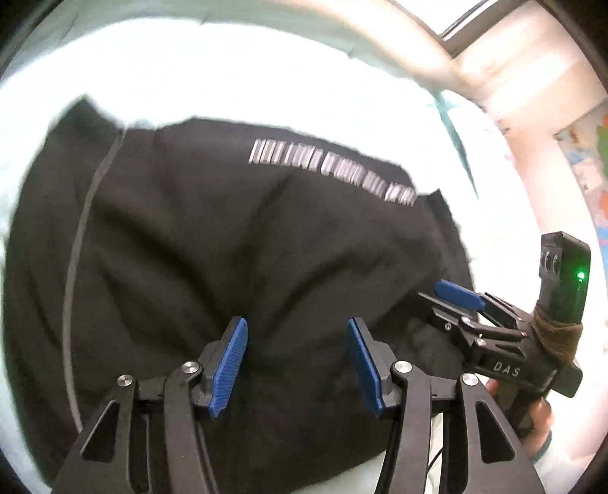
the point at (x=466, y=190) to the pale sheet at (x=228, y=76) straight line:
25.3 in
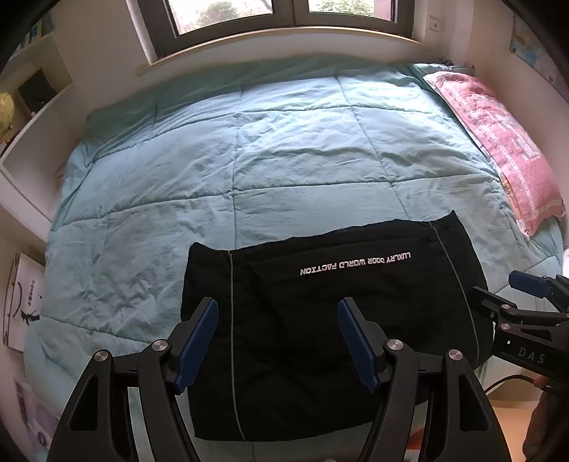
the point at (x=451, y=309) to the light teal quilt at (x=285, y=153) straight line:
19.4 in
